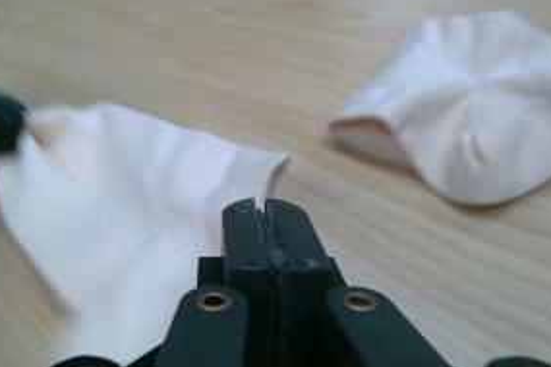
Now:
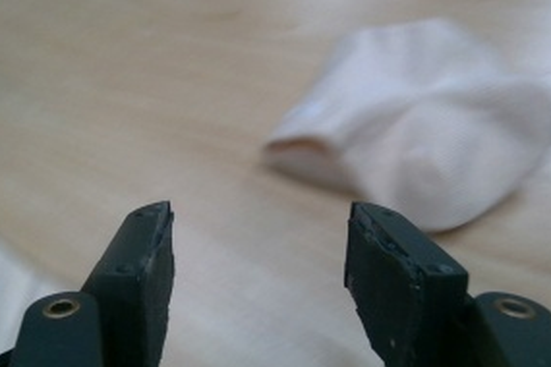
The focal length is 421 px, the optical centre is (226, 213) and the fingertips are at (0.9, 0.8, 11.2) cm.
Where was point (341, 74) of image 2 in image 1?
[405, 61]
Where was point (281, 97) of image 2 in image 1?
[350, 80]
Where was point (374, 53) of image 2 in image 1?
[439, 41]
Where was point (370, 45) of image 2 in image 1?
[436, 34]
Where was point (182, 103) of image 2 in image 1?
[259, 84]
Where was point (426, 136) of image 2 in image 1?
[479, 120]
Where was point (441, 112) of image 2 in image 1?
[497, 99]
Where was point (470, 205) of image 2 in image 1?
[515, 184]
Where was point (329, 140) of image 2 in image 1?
[388, 121]
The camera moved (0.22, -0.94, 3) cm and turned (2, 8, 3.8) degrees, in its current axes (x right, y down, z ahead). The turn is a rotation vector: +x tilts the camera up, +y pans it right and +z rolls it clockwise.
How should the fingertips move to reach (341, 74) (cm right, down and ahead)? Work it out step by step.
Match in image 1: (405, 61)
Lens distortion: small, but the parallax is too slight for a reliable depth
Depth ≈ 17.9 cm
Right of the camera = (x - centre x) × depth / focal length = (341 - 226) × 17.9 / 421 = 4.9 cm
Down from the camera = (y - centre y) × depth / focal length = (74 - 213) × 17.9 / 421 = -5.9 cm
From the fingertips = (right, down, depth) - fingertips = (4.9, -5.9, 17.9) - (0.9, 0.8, 11.2) = (4.0, -6.7, 6.7) cm
Would closing now pinch that exact spot? no
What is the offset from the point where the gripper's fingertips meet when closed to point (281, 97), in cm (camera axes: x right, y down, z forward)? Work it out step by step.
Match in image 1: (350, 80)
Lens distortion: small
Without the rotation = (350, 80) rotated by (-2, -8, -3.8) degrees = (279, 94)
Parallax in y = 94 - 97 = -3 px, too small to triangulate
Depth ≈ 21.3 cm
Right of the camera = (x - centre x) × depth / focal length = (281 - 226) × 21.3 / 421 = 2.8 cm
Down from the camera = (y - centre y) × depth / focal length = (97 - 213) × 21.3 / 421 = -5.9 cm
From the fingertips = (right, down, depth) - fingertips = (2.8, -5.9, 21.3) - (0.9, 0.8, 11.2) = (1.9, -6.7, 10.1) cm
Would closing now pinch that exact spot? no
